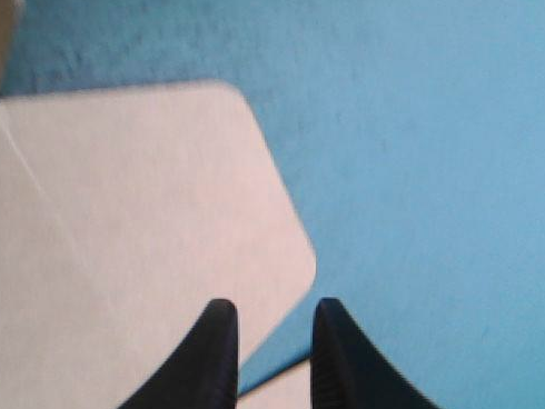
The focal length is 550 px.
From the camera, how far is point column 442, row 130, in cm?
Approximately 32.3 centimeters
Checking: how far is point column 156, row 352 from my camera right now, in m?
Approximately 0.264 meters
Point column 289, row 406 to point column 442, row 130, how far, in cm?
Approximately 17.8 centimeters
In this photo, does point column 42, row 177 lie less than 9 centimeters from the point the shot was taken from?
Nope
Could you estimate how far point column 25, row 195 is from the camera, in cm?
Approximately 23.2 centimeters
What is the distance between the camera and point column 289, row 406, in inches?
Approximately 11.8 inches
